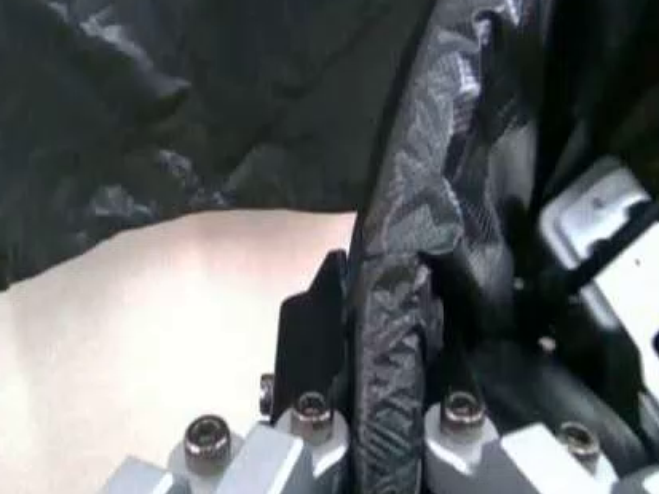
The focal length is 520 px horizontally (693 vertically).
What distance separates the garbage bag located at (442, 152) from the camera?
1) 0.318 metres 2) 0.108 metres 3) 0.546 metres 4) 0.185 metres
2) 0.108 metres
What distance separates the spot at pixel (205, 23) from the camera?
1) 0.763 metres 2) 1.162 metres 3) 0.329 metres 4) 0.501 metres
3) 0.329 metres
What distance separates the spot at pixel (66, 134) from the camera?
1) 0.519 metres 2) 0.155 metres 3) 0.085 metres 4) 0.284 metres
4) 0.284 metres
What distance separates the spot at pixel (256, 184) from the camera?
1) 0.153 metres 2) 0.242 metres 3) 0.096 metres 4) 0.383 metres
4) 0.383 metres
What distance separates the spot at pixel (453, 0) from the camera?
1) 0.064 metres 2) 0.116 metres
2) 0.116 metres
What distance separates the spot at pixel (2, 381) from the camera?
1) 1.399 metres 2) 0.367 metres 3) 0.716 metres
2) 0.367 metres
